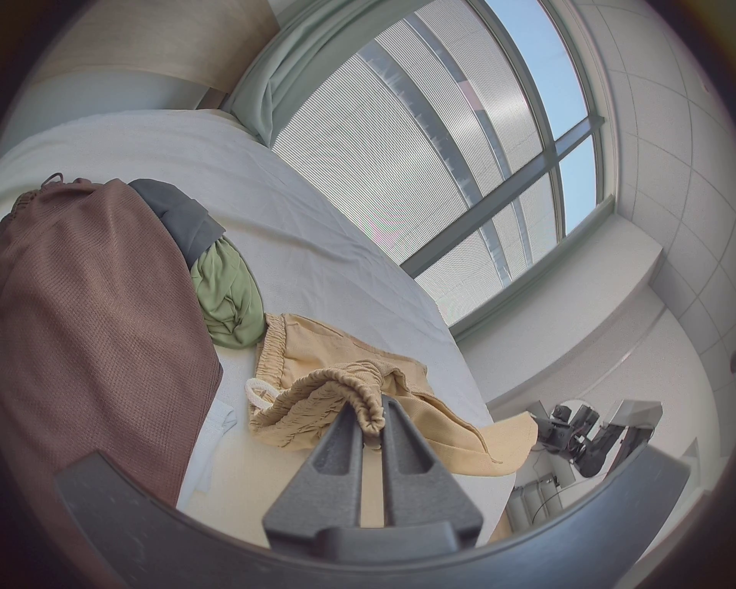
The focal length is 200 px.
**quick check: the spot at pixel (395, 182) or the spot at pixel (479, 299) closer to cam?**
the spot at pixel (395, 182)

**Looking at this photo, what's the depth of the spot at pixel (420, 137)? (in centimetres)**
~97.7 cm

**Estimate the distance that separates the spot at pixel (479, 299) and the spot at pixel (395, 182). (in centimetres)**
~151.6 cm

